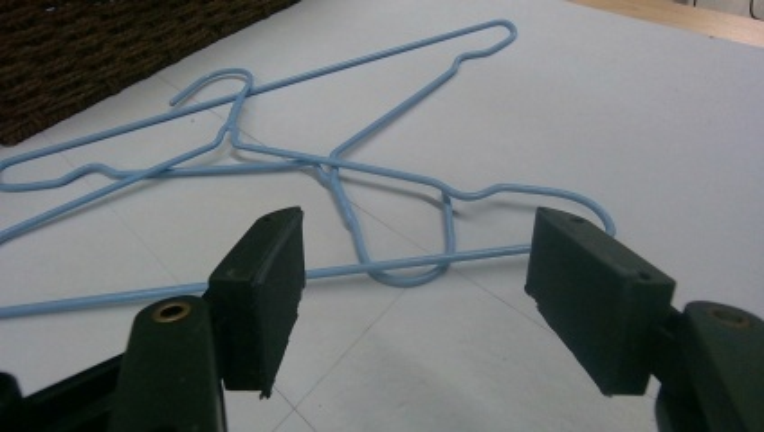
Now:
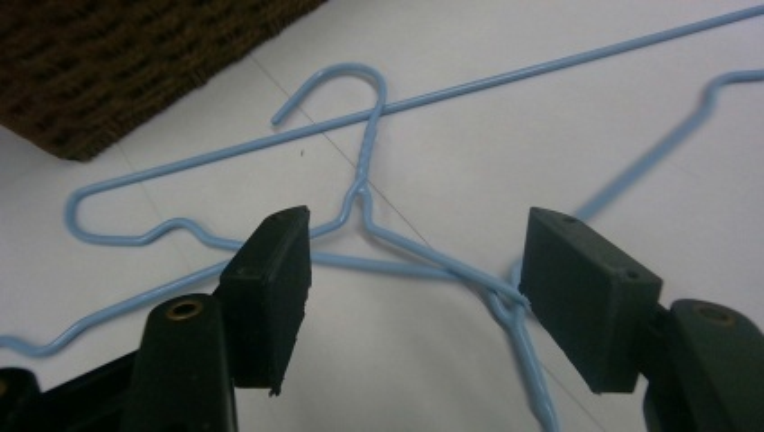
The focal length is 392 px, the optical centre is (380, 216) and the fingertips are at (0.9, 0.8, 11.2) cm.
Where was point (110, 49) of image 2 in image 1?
[42, 55]
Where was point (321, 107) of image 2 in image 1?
[207, 95]
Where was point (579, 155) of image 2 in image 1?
[378, 98]
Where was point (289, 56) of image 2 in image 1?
[186, 73]
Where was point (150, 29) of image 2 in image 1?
[75, 45]
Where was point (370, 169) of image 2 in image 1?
[240, 122]
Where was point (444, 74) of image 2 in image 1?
[293, 71]
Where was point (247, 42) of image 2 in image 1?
[153, 62]
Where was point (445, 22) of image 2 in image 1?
[295, 46]
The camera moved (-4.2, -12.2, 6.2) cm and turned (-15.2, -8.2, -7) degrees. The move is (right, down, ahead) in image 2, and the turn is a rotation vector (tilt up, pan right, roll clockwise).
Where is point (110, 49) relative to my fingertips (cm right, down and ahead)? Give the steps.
Match in image 1: (42, 55)
Lens distortion: small
With the camera's turn undone = (42, 55) rotated by (15.2, 8.2, 7) degrees = (113, -99)
Parallax in y = -99 - 49 = -148 px
Pixels from centre = -99 - 216 = -315 px
Depth = (focal length × move down - pixels from centre × move ahead) / parallax = (392 × (-12.2) - (-315) × 6.2) / (-148) = (-4782.4 - (-1953)) / (-148) = -2829.4 / (-148) = 19.1 cm
Right of the camera ≈ -13.3 cm
Down from the camera ≈ -8.2 cm
From the fingertips = (right, down, depth) - fingertips = (-13.3, -8.2, 19.1) - (0.9, 0.8, 11.2) = (-14.2, -9.0, 7.9) cm
Would closing now pinch that exact spot? no
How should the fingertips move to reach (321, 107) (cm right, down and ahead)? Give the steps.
Match in image 1: (207, 95)
Lens distortion: small
With the camera's turn undone = (207, 95) rotated by (15.2, 8.2, 7) degrees = (276, -42)
Parallax in y = -42 - 107 = -149 px
Pixels from centre = -42 - 216 = -258 px
Depth = (focal length × move down - pixels from centre × move ahead) / parallax = (392 × (-12.2) - (-258) × 6.2) / (-149) = (-4782.4 - (-1599.6)) / (-149) = -3182.8 / (-149) = 21.4 cm
Right of the camera = (x - centre x) × depth / focal length = (321 - 380) × 21.4 / 392 = -3.2 cm
Down from the camera = (y - centre y) × depth / focal length = (107 - 216) × 21.4 / 392 = -6.0 cm
From the fingertips = (right, down, depth) - fingertips = (-3.2, -6.0, 21.4) - (0.9, 0.8, 11.2) = (-4.1, -6.8, 10.2) cm
Would closing now pinch that exact spot? no
